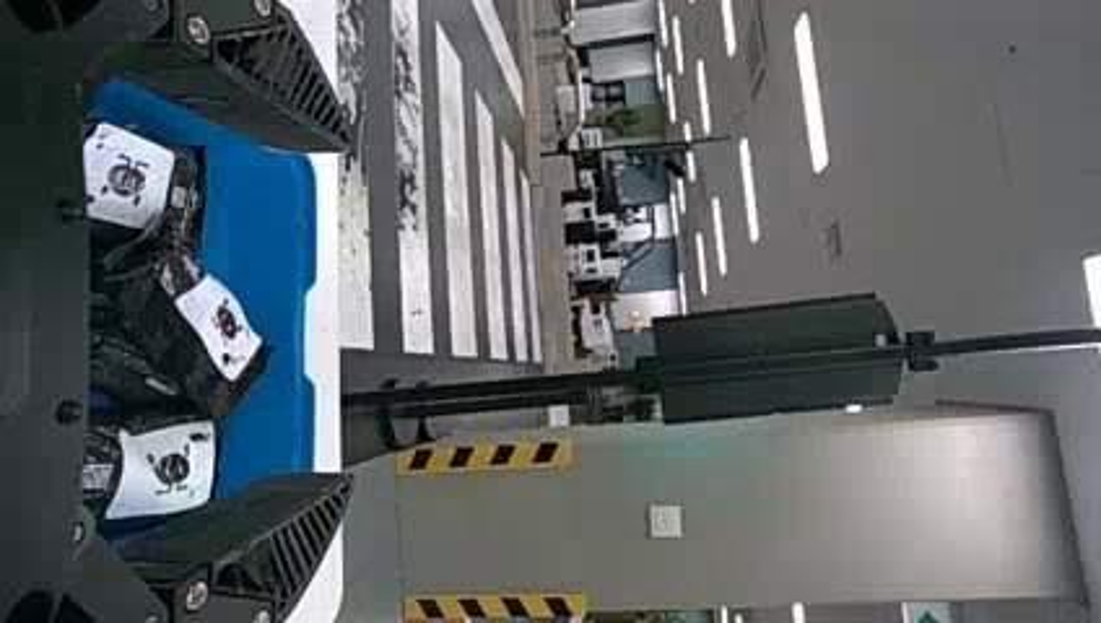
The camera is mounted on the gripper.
How long is the white label at (209, 305) at its longest point, in mm? Answer: 60 mm
What width must the gripper clear to close on the white label at (209, 305), in mm? Answer: 32 mm
Could you estimate how far the white label at (209, 305) is from the camera, in mm? Answer: 375 mm
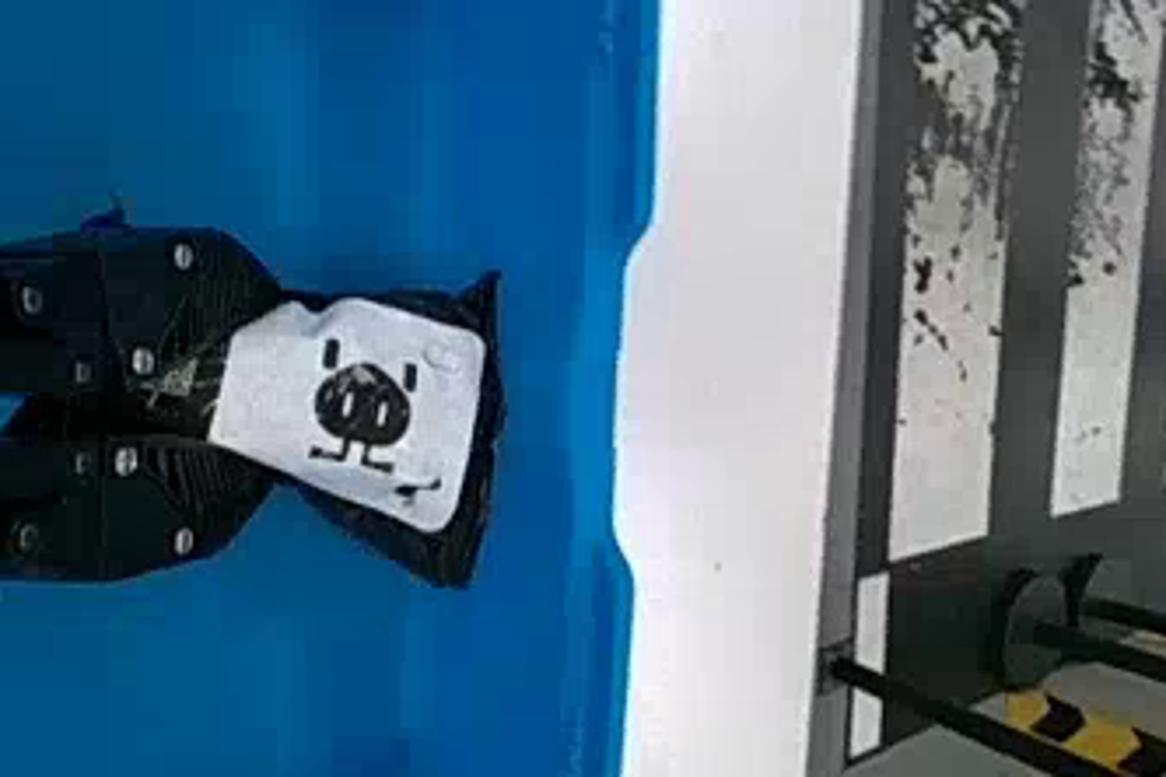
Could you estimate how far the white label at (348, 407) is from the camera, in mm? Answer: 178 mm
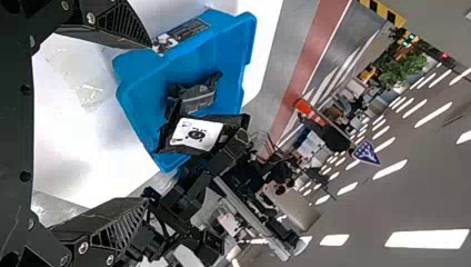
Could you estimate how far the white label at (197, 132) is from the camera, in mm? Answer: 341 mm
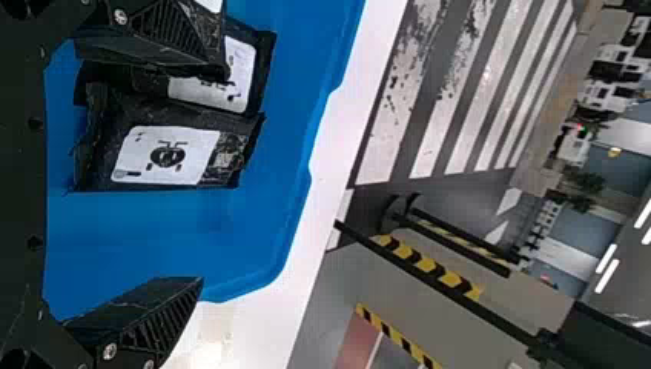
Could you estimate how far the black packet at (158, 143) is from the camera, in mm? Answer: 232 mm
